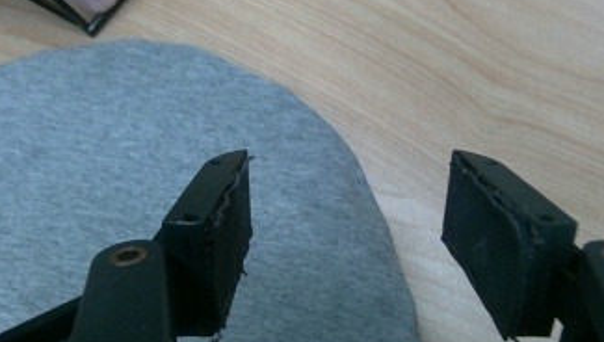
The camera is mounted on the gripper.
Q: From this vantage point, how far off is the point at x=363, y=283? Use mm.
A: That's 141 millimeters.
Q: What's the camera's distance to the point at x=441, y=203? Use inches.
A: The depth is 6.0 inches.
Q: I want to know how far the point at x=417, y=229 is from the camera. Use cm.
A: The point at x=417, y=229 sits about 15.1 centimeters away.
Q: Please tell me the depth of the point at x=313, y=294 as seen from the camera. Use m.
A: Looks like 0.143 meters.
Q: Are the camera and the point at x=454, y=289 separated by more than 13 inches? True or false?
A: False.
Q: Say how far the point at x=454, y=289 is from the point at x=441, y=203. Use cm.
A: It's about 3.1 centimeters.
